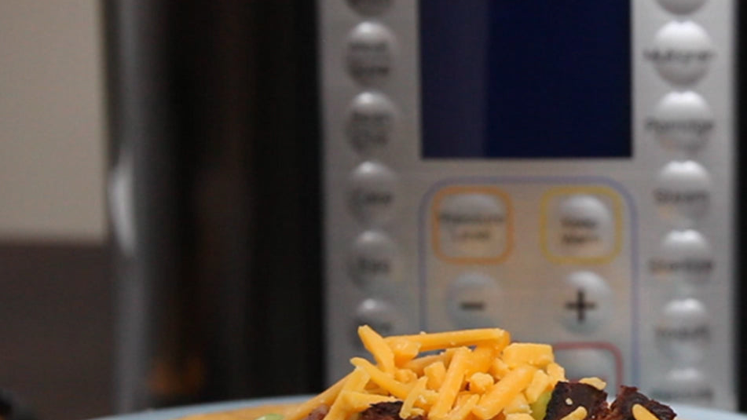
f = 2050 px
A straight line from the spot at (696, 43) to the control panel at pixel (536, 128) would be 5 cm long.
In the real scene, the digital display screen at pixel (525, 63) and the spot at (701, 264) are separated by 7 cm, point to point.
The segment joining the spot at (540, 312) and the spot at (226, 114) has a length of 9 cm.
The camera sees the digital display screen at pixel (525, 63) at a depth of 52 cm.
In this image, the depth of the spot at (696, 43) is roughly 51 cm.
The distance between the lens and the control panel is 52 cm.
